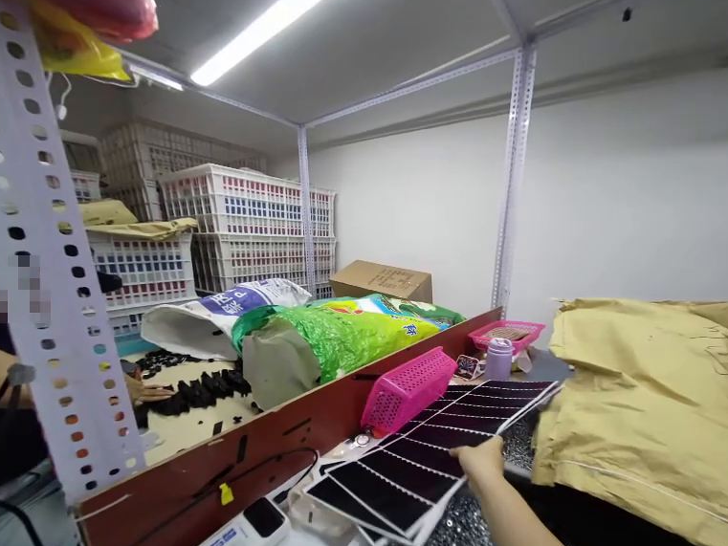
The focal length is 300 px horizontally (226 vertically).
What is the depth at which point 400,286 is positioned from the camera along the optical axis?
1586 mm

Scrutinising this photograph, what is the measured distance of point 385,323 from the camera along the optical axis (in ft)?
2.404

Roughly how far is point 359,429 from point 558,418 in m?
0.384

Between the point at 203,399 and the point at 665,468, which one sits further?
the point at 203,399

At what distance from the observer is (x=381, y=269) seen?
1714 mm

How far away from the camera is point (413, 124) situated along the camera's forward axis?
6.966 feet

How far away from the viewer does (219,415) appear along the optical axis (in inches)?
30.27

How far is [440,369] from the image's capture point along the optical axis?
66.5 cm

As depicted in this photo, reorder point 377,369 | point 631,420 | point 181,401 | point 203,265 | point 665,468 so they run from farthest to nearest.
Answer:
point 203,265 > point 181,401 > point 377,369 > point 631,420 > point 665,468

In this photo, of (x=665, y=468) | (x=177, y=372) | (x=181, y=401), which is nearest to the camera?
(x=665, y=468)

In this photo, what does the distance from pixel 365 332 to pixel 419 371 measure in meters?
0.164

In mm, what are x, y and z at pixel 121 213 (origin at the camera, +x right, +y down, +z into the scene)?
(-1081, -345, 1527)

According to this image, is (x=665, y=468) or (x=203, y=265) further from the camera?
(x=203, y=265)

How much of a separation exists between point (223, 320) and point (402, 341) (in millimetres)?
765

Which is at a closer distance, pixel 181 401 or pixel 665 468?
pixel 665 468

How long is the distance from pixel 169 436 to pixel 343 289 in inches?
44.65

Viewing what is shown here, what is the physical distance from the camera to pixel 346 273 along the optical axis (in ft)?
5.595

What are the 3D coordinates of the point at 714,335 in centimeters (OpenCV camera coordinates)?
(74.7, 17.5, 55.1)

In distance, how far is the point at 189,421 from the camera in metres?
0.752

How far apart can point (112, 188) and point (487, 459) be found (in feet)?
8.938

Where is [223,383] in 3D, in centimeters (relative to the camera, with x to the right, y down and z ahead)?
(-41.2, 44.2, 91.5)

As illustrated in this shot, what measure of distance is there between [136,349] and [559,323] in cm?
151.4

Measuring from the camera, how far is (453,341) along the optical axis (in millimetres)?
901
